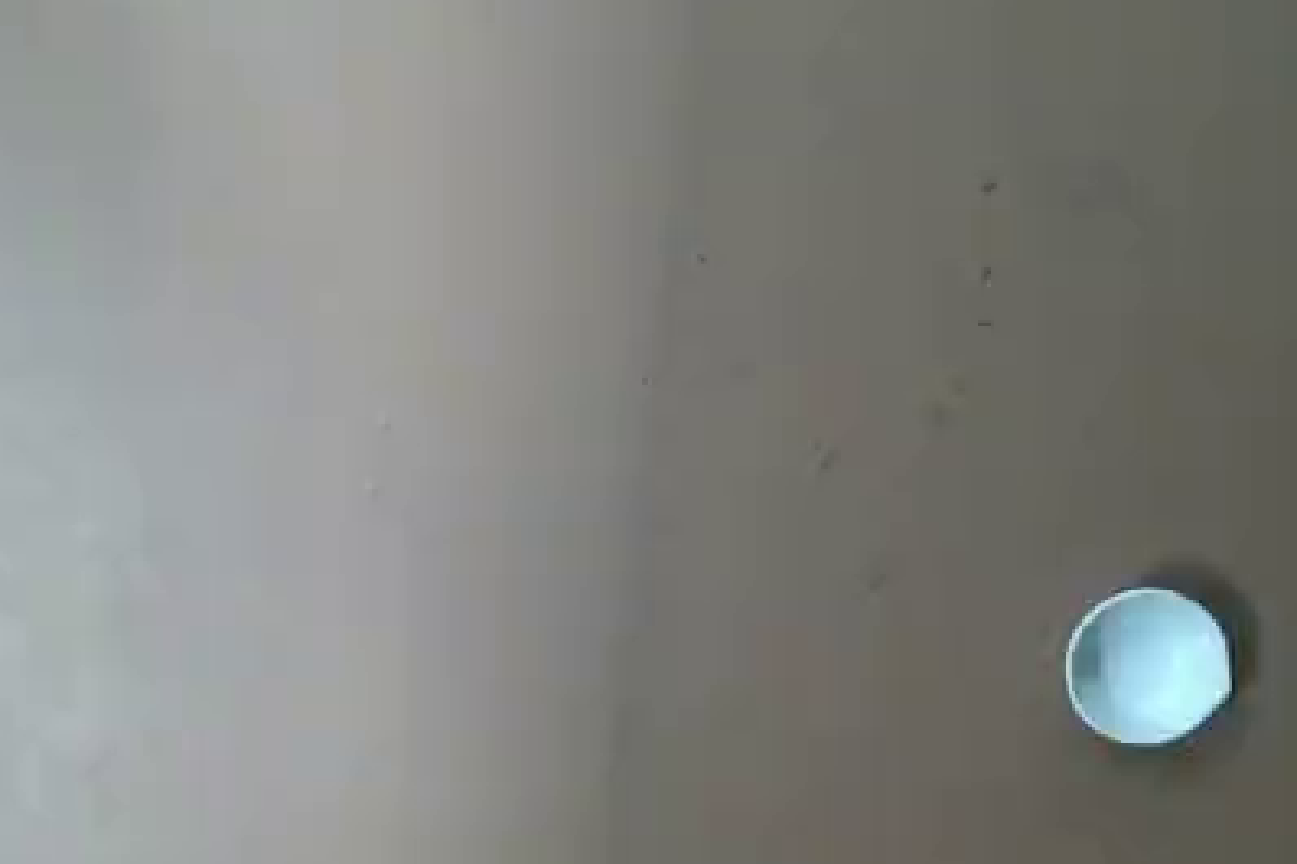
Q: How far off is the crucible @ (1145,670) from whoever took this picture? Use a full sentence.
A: The camera is separated from the crucible @ (1145,670) by 0.534 m.
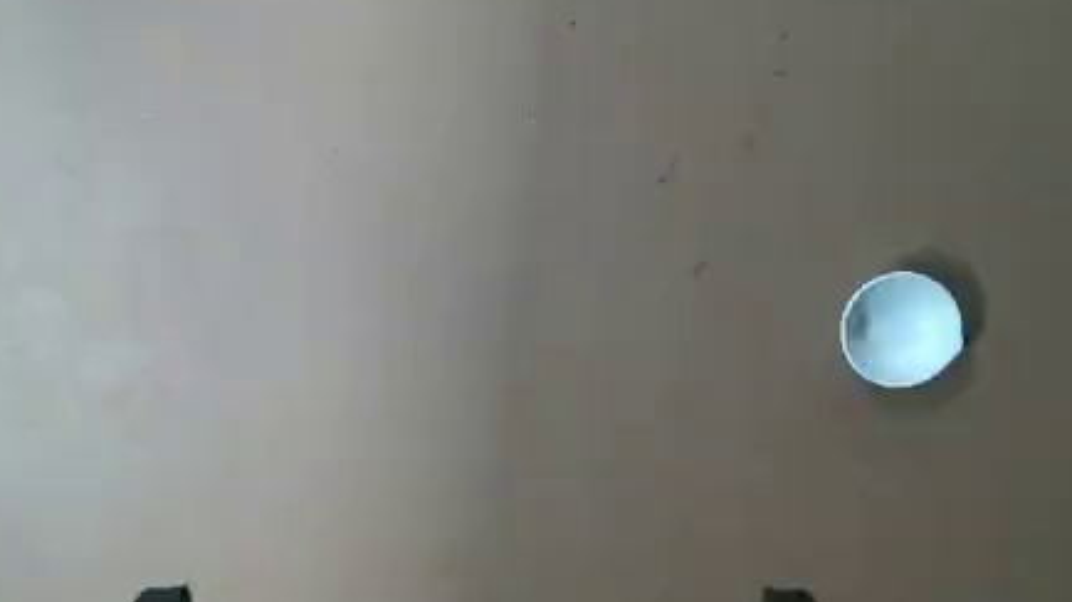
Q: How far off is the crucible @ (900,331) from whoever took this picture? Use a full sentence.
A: The camera is separated from the crucible @ (900,331) by 0.545 m.
